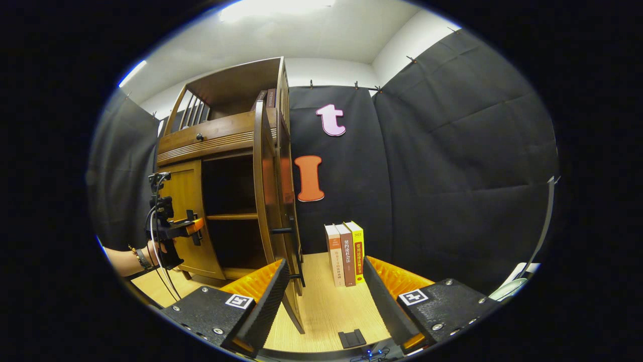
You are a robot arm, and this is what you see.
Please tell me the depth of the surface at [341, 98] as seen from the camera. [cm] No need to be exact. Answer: about 108cm
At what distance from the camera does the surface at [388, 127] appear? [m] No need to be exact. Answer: about 1.04m
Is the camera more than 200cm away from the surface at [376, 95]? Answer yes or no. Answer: no
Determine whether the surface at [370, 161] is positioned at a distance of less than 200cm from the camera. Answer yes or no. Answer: yes
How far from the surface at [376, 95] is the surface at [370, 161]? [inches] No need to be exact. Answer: about 28in
